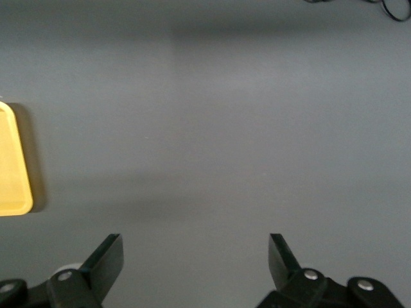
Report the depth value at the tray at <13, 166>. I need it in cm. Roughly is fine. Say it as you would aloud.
fifty-nine centimetres
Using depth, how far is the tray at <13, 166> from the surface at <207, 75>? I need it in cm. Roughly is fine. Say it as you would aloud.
fifty-one centimetres
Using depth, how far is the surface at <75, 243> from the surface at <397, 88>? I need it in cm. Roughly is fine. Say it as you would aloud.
eighty-six centimetres
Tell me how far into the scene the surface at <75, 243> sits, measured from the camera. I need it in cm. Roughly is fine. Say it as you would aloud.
sixty-three centimetres
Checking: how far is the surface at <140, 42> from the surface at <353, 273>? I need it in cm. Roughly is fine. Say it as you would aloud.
seventy-nine centimetres
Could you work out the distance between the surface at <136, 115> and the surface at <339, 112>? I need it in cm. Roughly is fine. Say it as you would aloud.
forty-seven centimetres
